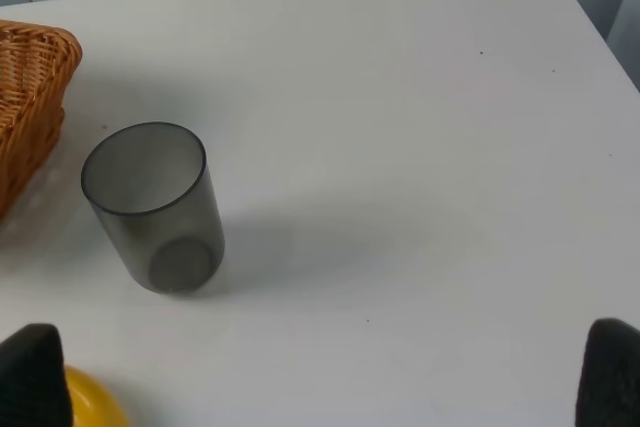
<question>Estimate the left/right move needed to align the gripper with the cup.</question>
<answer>Left 8.8 cm.</answer>
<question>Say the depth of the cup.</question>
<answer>39.6 cm.</answer>
